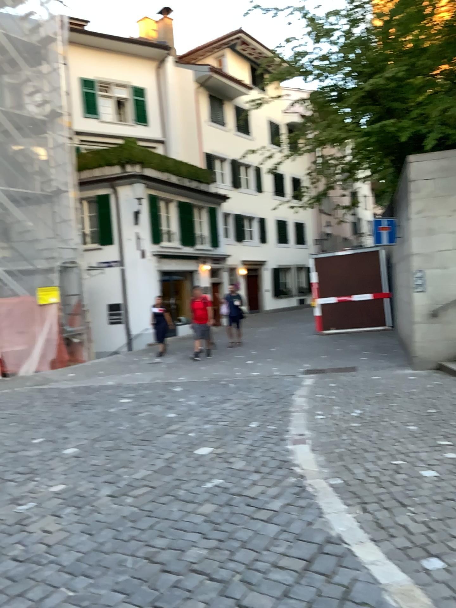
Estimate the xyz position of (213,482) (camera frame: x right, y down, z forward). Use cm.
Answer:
(-10, 141, 387)

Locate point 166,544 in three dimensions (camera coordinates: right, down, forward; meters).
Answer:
(-0.35, 1.42, 2.93)

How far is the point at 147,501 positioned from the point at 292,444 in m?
1.61

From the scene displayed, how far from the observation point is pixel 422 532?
111 inches

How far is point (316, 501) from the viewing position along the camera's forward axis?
3.40 metres

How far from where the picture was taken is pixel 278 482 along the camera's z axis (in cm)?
380

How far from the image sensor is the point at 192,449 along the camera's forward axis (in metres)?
4.74

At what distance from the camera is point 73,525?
325 cm

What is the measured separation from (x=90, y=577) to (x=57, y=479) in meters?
1.62

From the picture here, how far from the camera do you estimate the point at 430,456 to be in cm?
400

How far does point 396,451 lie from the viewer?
419 centimetres

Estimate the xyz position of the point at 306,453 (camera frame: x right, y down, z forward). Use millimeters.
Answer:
(686, 1351, 4387)

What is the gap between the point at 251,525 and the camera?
311 centimetres

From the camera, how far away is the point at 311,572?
101 inches
